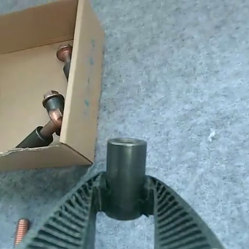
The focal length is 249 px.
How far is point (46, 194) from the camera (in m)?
0.217
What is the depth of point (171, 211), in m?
0.097
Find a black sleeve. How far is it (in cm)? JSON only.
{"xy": [126, 158], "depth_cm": 11.2}
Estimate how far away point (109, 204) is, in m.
0.116
